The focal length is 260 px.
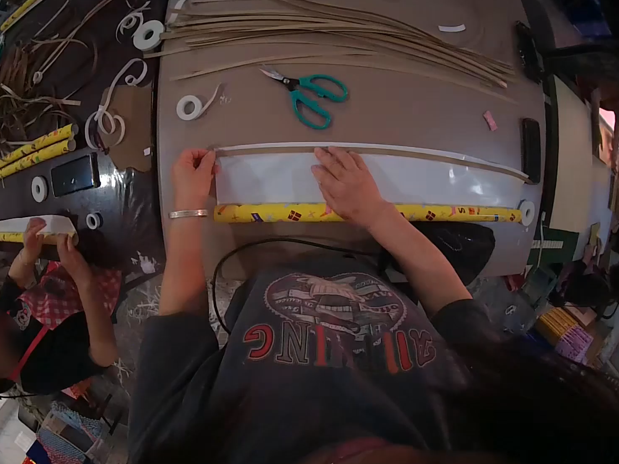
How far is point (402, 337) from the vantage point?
8.72 inches

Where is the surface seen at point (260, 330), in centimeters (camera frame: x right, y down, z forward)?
(-4.3, 9.0, 22.0)

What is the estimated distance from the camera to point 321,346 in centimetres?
21.4

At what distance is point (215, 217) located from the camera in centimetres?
42.9

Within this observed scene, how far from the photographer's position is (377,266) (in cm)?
48.2

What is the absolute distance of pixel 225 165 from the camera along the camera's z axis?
43.0 cm

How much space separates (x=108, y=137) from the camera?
0.378m

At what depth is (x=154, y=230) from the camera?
0.455 meters

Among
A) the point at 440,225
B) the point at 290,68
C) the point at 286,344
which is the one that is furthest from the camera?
the point at 440,225

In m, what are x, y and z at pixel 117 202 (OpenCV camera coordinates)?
(-0.395, -0.064, 0.424)

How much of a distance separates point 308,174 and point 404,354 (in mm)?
327

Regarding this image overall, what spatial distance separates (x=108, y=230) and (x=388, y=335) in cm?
57.1

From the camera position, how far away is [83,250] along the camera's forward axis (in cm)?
54.1

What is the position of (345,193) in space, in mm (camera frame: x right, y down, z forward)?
(58, -60, 402)

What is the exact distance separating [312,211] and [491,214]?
0.411 metres

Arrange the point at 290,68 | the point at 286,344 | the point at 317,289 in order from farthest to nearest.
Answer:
the point at 290,68 → the point at 317,289 → the point at 286,344

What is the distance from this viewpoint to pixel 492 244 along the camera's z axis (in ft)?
1.571

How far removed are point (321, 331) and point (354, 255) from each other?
0.266 meters

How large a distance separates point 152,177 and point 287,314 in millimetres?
383

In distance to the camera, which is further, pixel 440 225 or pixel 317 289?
pixel 440 225

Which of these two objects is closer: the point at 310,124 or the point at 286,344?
the point at 286,344

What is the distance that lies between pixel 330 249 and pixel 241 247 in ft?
0.543

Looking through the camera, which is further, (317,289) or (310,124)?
(310,124)
